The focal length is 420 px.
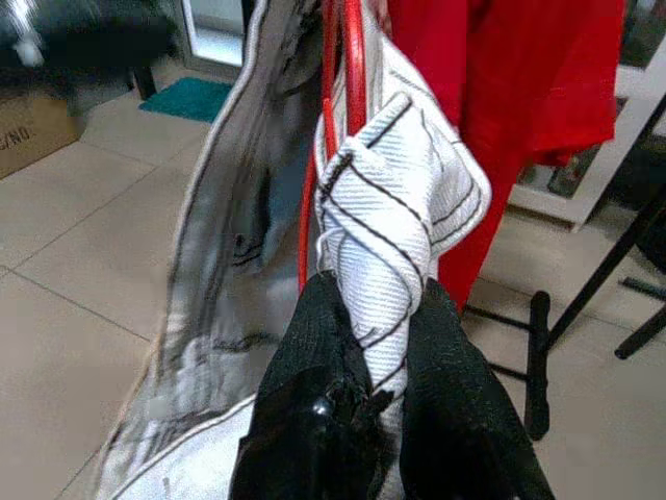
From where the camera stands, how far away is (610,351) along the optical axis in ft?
3.065

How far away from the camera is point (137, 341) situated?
0.922m

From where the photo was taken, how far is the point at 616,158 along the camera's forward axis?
0.966 metres

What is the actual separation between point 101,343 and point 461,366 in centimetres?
102.4

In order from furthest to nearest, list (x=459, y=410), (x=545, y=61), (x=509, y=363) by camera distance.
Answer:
(x=509, y=363) → (x=545, y=61) → (x=459, y=410)

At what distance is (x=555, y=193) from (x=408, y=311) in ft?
3.875

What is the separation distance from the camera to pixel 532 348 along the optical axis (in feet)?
3.025

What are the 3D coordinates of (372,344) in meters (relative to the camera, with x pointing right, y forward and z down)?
(0.006, 0.066, 0.016)

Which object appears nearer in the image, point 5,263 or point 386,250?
point 386,250

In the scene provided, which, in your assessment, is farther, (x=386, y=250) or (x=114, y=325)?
(x=114, y=325)

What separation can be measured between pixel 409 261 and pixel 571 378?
101.7 cm

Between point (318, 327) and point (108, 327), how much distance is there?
40.27 inches

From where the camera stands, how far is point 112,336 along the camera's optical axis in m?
0.925

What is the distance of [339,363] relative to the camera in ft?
0.201

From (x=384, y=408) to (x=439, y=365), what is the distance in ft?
0.037

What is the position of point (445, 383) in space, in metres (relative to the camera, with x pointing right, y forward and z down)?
(0.017, 0.062, 0.020)

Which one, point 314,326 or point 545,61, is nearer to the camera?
point 314,326

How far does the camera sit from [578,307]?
0.811 m

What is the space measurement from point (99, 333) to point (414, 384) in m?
1.033

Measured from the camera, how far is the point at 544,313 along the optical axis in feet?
3.132

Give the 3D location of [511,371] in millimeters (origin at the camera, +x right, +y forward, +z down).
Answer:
(385, 899, 271)

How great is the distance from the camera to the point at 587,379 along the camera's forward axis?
90.0cm

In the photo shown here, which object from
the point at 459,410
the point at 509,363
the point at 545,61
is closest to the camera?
the point at 459,410
